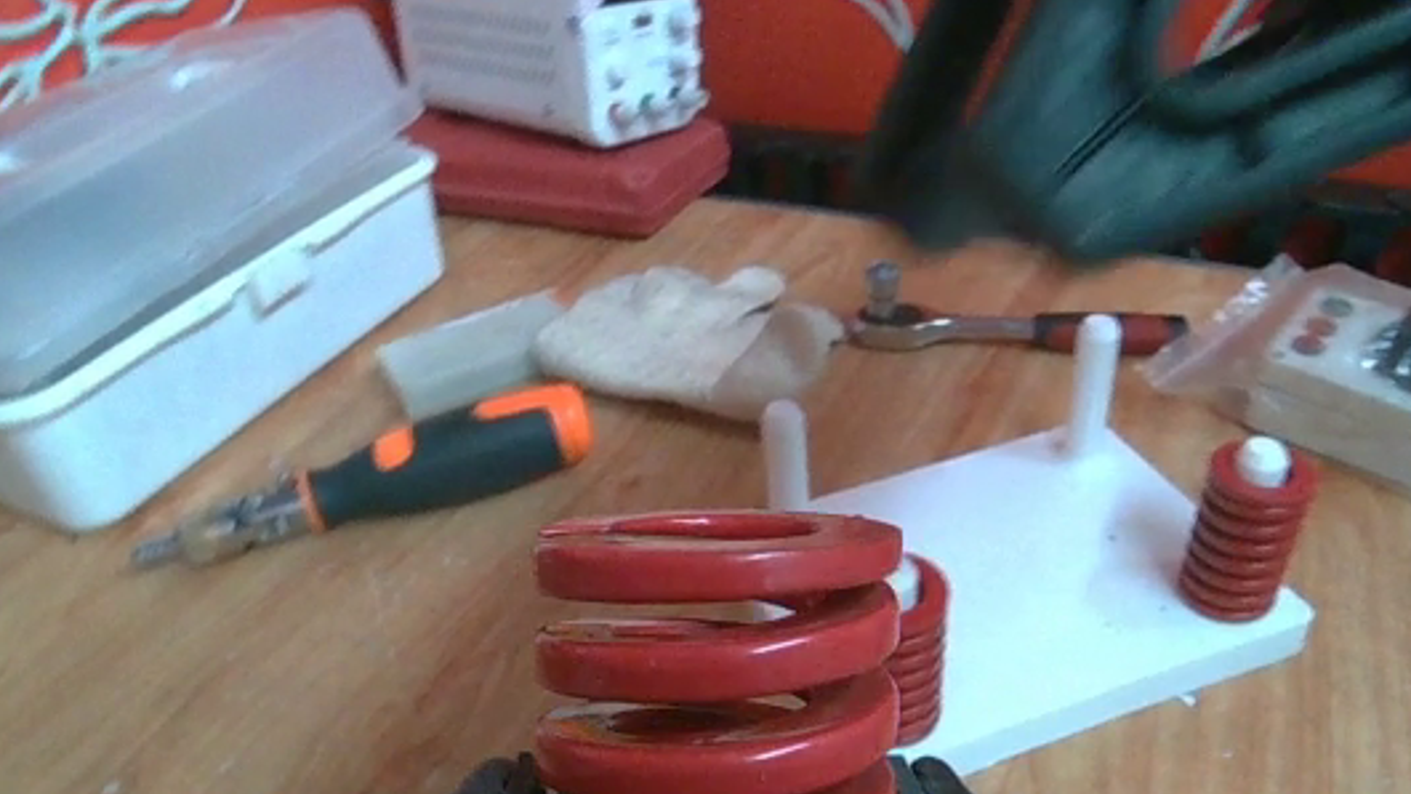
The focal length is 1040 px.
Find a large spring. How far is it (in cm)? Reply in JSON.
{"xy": [714, 672], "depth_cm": 6.8}
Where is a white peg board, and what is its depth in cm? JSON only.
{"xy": [1034, 590], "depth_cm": 34.6}
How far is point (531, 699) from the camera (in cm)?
34.9
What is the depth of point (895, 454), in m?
0.437
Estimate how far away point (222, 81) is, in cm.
46.8
